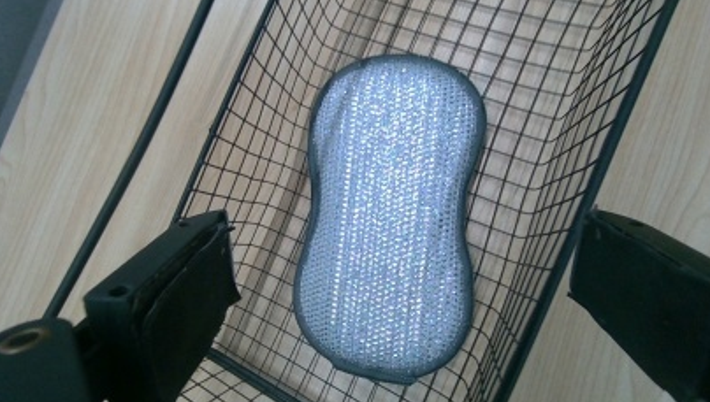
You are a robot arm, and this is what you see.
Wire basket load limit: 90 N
In terms of distance to the camera, which is greater: the basket at (252,151) or pixel (57,164)? Answer: pixel (57,164)
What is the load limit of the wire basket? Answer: 90 N
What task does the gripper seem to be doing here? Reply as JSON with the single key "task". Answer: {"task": "picking up a scrubbing sponge from a wire basket or placing it there"}
Of the two, pixel (359,257) and pixel (289,134), which is closest to the camera? Answer: pixel (359,257)
How far does the camera sit from pixel (517,208)? Answer: 20.2 centimetres
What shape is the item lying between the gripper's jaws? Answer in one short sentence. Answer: It is a long rounded shape that narrows slightly at the middle, like a peanut.
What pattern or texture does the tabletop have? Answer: light wood grain
